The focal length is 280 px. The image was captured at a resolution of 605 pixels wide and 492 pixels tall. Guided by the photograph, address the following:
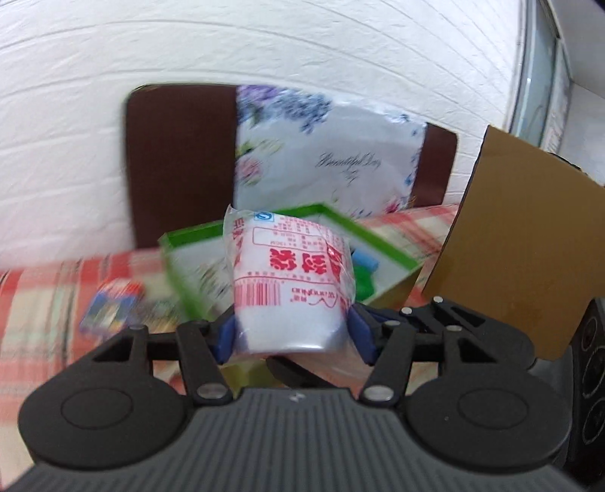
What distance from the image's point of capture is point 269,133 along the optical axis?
1.380ft

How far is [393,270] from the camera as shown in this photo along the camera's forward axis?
0.392 m

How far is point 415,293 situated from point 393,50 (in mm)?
498

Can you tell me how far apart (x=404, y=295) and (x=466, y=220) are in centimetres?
13.4

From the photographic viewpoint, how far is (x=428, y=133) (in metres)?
0.630

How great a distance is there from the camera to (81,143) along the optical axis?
0.965 ft

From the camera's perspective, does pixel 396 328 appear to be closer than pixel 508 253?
Yes

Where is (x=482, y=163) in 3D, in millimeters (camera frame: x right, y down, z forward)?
(236, -101, 289)

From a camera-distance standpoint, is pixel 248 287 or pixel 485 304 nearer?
pixel 248 287

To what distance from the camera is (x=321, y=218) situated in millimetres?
491

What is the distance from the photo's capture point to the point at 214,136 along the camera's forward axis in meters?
0.382

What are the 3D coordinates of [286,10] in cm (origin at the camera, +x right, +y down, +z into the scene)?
(-1.5, -37.5, 33.9)

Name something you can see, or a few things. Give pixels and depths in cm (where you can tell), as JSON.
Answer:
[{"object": "cardboard panel", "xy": [511, 246], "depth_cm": 27.0}, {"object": "green box", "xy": [382, 242], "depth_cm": 40.3}, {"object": "plaid cloth", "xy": [30, 288]}, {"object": "floral package", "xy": [321, 159], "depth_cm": 50.0}]

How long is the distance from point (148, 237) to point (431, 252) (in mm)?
529

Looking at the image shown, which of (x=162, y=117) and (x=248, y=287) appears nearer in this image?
(x=248, y=287)

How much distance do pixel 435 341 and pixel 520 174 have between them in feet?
0.944

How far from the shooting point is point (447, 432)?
0.137 ft

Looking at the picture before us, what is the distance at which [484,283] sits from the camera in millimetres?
310
